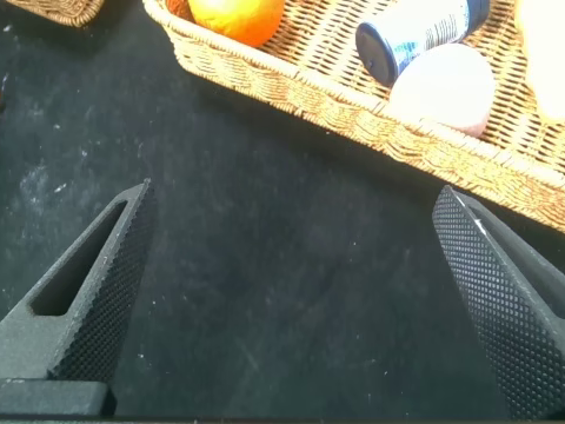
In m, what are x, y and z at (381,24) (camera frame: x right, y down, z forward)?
(0.067, -0.127, 0.262)

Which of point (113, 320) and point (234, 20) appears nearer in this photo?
point (113, 320)

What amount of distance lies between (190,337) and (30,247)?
15.9cm

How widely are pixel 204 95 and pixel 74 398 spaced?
29.4 cm

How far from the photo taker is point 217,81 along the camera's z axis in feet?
1.060

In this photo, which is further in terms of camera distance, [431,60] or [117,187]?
[117,187]

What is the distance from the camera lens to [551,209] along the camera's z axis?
0.257 m

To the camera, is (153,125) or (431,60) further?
(153,125)

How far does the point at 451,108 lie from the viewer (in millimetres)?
241

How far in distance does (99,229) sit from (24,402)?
1.88 inches

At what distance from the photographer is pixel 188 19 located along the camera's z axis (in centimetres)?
29.9

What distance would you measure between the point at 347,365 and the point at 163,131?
0.771ft

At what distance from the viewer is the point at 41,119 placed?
0.334m

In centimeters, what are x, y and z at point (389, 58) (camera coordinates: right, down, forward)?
(7.3, -10.5, 26.6)

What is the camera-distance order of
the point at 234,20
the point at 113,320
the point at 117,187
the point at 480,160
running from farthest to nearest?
the point at 117,187 → the point at 234,20 → the point at 480,160 → the point at 113,320

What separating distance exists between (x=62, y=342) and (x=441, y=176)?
27.2cm

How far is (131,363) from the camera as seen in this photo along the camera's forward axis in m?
0.284

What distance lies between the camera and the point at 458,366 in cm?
26.1

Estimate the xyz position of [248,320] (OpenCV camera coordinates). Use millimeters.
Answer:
(-25, 81, 282)

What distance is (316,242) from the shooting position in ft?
0.948

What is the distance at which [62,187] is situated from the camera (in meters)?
0.319

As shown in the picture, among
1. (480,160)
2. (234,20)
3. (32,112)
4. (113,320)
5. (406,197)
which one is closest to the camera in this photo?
(113,320)

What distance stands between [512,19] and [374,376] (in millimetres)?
293
